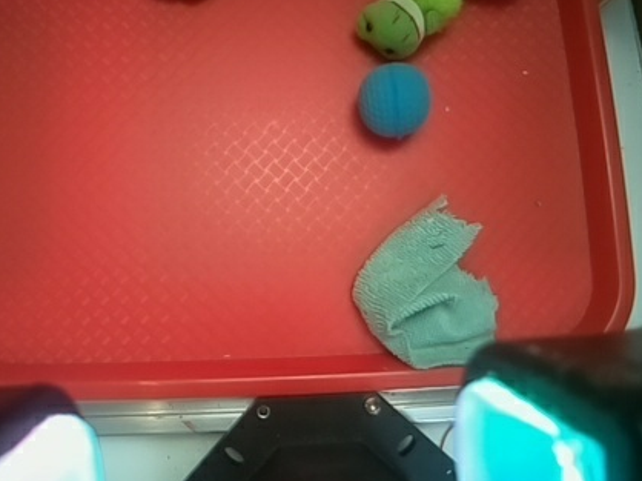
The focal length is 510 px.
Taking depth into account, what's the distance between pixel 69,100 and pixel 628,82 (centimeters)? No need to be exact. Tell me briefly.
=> About 34 cm.
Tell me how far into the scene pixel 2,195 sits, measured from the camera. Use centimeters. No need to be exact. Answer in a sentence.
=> I'd estimate 27 cm.
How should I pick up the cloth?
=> Pinch a raised fold of the cloth and lift it gently, as its edges look frayed.
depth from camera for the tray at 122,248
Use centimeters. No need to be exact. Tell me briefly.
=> Roughly 28 cm.
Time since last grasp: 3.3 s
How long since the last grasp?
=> It has been 3.3 s since the last grasp.
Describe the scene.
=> A red tray with a textured surface holds a blue ball, a crumpled green cloth and a green plush toy that is partly out of view. Dark parts at the bottom edge, with glossy pale and cyan areas on either side, look like the gripper. A few small specks are scattered on the tray.
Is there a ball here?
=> Yes, there is a textured ball near the top of the view.
